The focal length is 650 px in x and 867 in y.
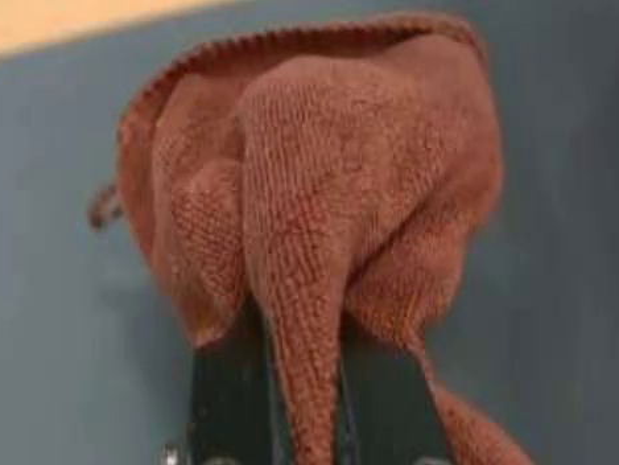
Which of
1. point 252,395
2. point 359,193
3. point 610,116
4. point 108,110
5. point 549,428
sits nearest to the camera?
point 252,395

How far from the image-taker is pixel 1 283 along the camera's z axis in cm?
27.1

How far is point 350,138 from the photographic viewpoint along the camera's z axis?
0.14m

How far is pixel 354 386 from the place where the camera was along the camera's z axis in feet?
0.35

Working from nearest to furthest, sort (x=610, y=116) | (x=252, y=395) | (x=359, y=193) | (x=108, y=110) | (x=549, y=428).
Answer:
(x=252, y=395)
(x=359, y=193)
(x=549, y=428)
(x=610, y=116)
(x=108, y=110)

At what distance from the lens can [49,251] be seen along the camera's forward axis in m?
0.28

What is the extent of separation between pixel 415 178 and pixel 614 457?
8.9cm

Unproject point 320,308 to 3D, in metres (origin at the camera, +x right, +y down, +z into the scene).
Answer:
(0.002, 0.010, 0.117)

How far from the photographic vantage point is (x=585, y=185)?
0.25m

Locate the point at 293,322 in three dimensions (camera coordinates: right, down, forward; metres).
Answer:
(-0.003, 0.012, 0.115)

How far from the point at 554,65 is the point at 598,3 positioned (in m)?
0.04

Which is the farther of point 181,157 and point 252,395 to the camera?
point 181,157

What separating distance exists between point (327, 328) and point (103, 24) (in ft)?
1.14

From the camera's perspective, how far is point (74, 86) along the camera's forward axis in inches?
14.42

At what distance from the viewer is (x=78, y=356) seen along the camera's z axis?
237mm

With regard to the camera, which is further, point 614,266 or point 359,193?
point 614,266

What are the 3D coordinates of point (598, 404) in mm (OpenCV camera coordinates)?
(83, 38, 193)

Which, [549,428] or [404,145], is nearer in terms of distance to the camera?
[404,145]

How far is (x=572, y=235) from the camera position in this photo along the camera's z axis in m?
0.23

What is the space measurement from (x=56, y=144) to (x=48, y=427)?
0.489 ft

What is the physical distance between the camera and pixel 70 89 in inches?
14.37
